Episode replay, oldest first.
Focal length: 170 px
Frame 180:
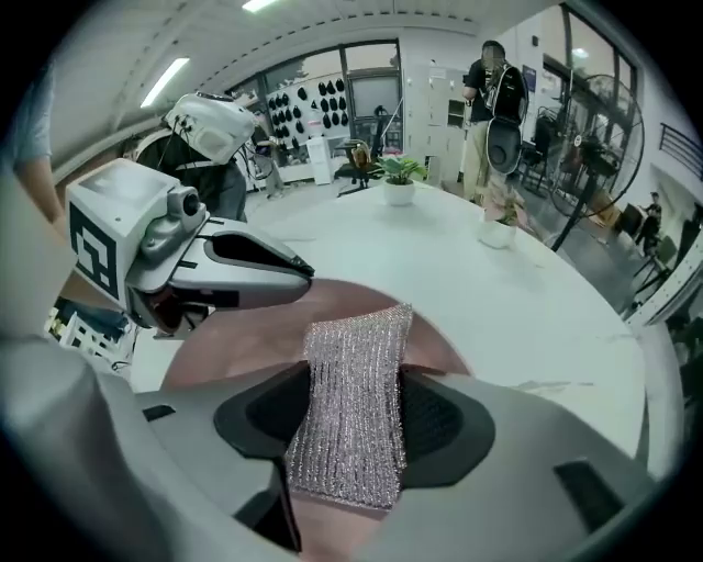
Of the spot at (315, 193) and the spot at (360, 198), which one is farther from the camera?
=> the spot at (315, 193)
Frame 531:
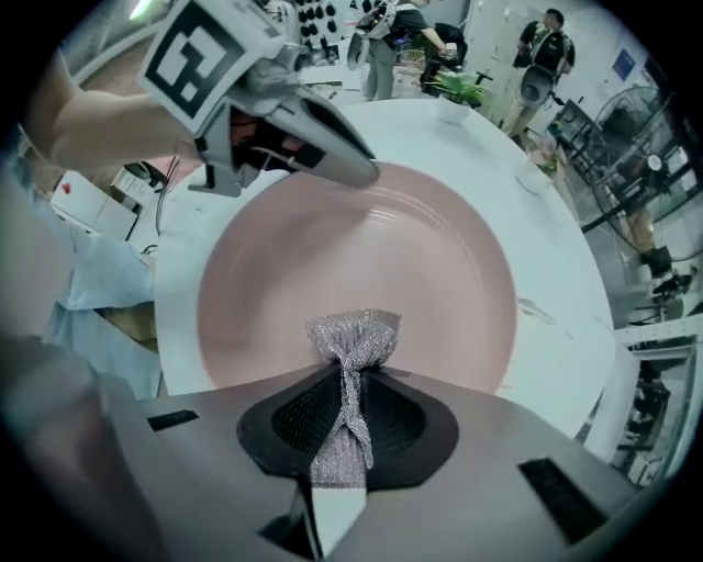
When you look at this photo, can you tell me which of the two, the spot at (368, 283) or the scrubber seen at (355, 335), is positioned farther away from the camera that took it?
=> the spot at (368, 283)
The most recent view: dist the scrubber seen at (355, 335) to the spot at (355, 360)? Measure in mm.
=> ~18 millimeters
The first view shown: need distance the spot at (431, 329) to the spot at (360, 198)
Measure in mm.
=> ~318 millimeters
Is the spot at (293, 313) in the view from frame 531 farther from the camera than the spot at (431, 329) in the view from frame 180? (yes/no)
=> yes
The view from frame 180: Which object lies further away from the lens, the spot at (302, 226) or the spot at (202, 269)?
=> the spot at (302, 226)
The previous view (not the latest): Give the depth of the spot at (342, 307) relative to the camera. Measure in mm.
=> ~142 millimeters
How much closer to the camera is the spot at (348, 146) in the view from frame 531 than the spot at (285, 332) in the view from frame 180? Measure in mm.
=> 32 millimeters
